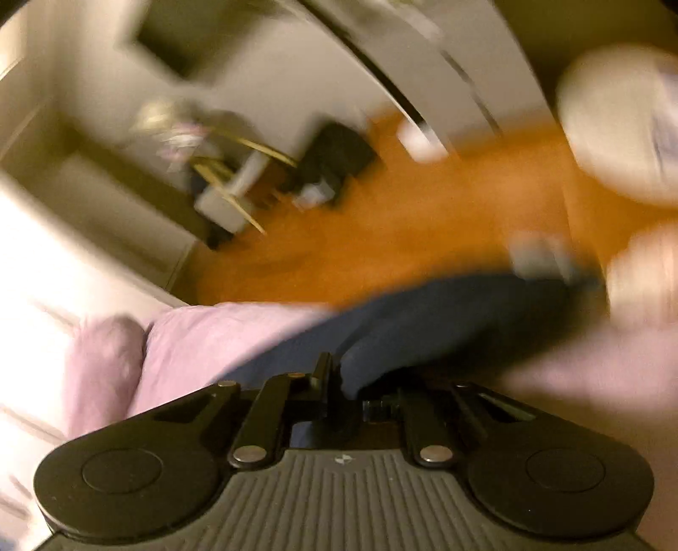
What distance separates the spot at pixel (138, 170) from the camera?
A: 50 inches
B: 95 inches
B
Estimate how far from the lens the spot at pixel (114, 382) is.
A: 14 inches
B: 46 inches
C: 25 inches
C
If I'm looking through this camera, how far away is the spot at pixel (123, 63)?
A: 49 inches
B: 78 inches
A
